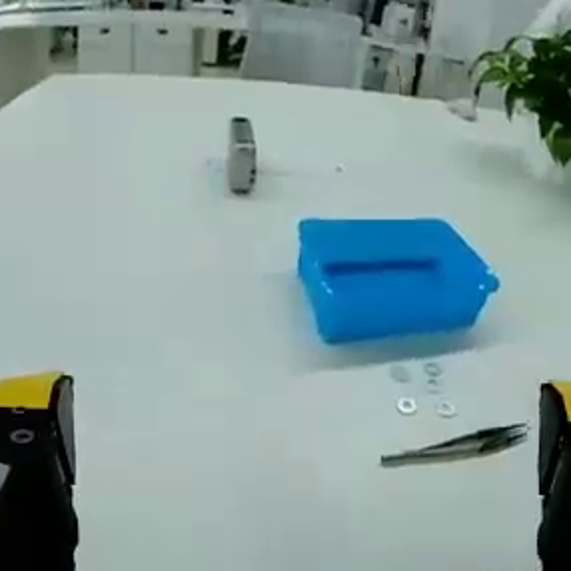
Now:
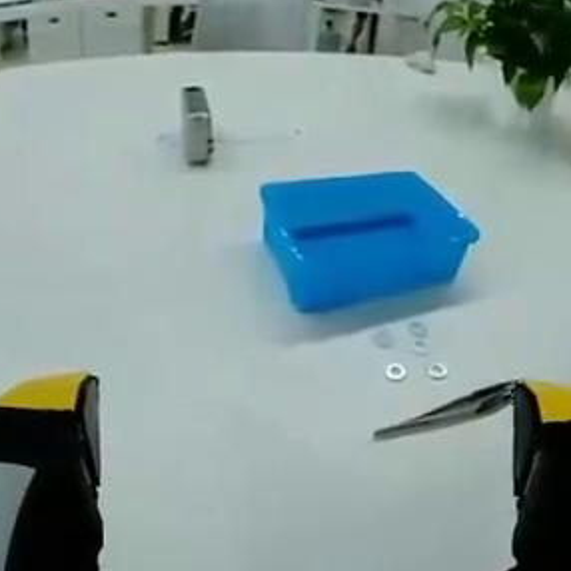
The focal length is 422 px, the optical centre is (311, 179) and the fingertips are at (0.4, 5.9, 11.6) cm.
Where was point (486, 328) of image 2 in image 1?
[499, 372]
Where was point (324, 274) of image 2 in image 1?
[351, 310]
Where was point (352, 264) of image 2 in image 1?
[377, 303]
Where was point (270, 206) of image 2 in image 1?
[306, 241]
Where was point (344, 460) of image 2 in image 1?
[352, 485]
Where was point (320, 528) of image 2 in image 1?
[321, 543]
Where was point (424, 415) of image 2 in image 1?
[429, 447]
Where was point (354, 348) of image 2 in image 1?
[370, 380]
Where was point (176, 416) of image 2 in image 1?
[195, 429]
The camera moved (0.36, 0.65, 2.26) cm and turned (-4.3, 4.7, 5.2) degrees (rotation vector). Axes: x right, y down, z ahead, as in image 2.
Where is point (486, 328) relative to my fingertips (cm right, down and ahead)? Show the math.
In image 1: (499, 372)
Lens distortion: too large to triangulate
Estimated depth ~ 31.4 cm
Right of the camera ~ 14.5 cm
Down from the camera ~ 12.4 cm
Offset = (right, down, depth) - fingertips = (14.5, 12.4, 31.4) - (0.4, 5.9, 11.6) = (14.1, 6.5, 19.8) cm
Between the fingers? no
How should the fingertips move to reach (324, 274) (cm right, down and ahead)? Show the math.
In image 1: (351, 310)
Lens distortion: small
Corrected for the turn = (351, 310) rotated by (4.3, -4.7, -5.2) degrees = (326, 273)
Shift in x = 326 - 324 = 2 px, too small to triangulate
Estimated depth ~ 29.6 cm
Right of the camera = (x - centre x) * depth / focal length = (324 - 311) * 29.6 / 422 = 0.9 cm
Down from the camera = (y - centre y) * depth / focal length = (274 - 179) * 29.6 / 422 = 6.7 cm
Offset = (right, down, depth) - fingertips = (0.9, 6.7, 29.6) - (0.4, 5.9, 11.6) = (0.5, 0.8, 18.0) cm
Between the fingers? no
